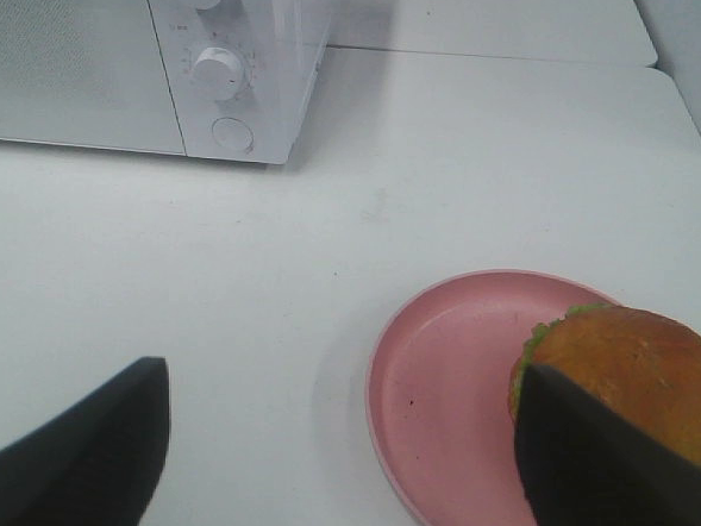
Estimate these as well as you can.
the burger at (648, 365) distance from viewpoint: 0.295 m.
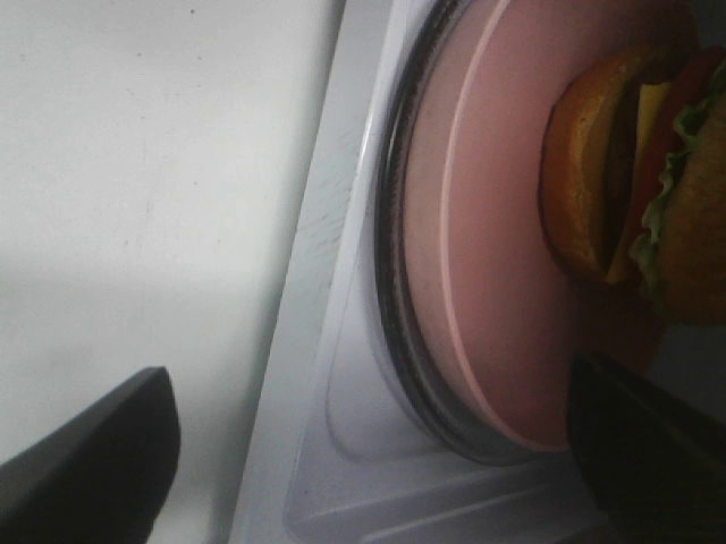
the surface at (177, 156) distance from viewpoint: 0.190 m.
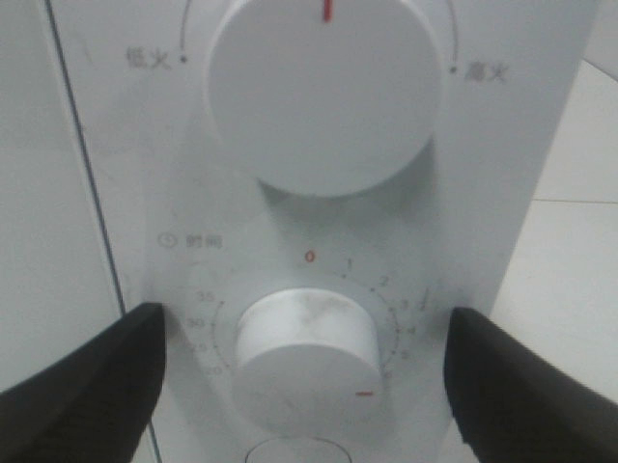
the timer knob at (307, 341) distance from viewpoint: 0.107 m.
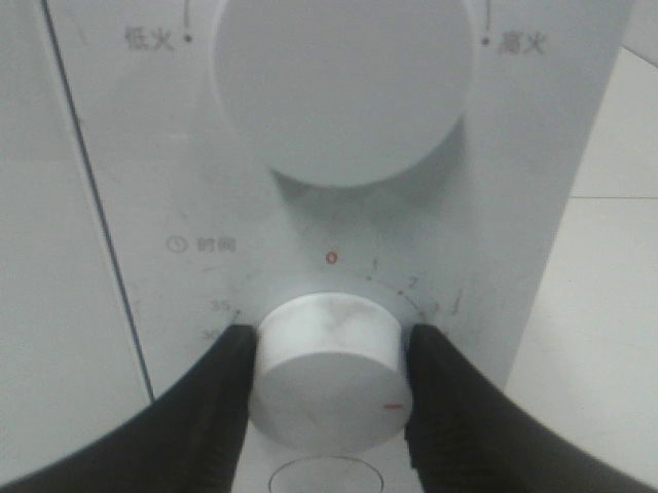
the timer knob at (329, 394) distance from viewpoint: 0.108 m.
